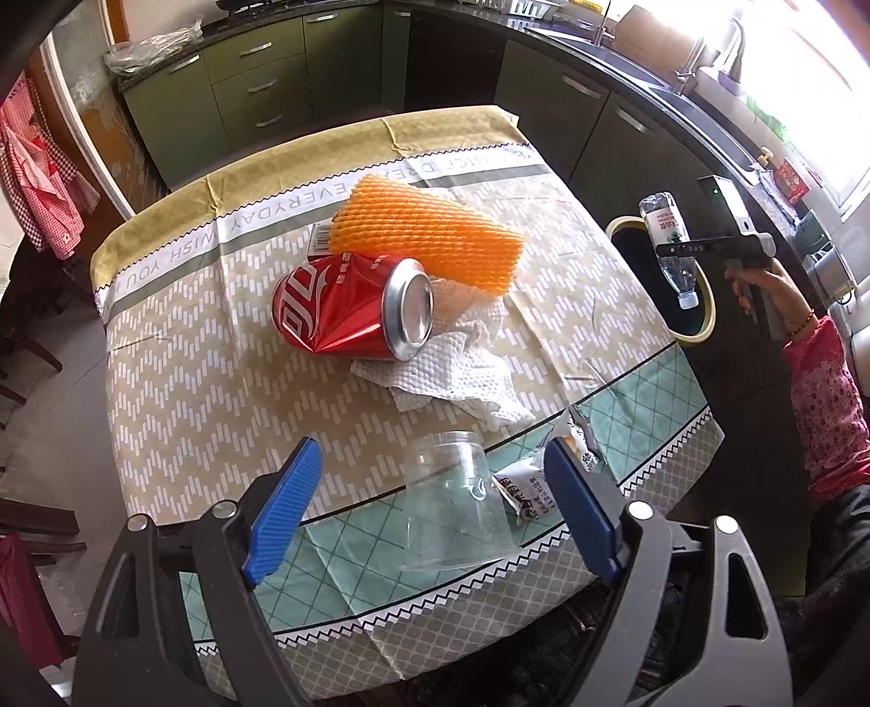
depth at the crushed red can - 21.0 cm
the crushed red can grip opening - 7.0 cm
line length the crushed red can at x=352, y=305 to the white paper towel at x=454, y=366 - 7.9 cm
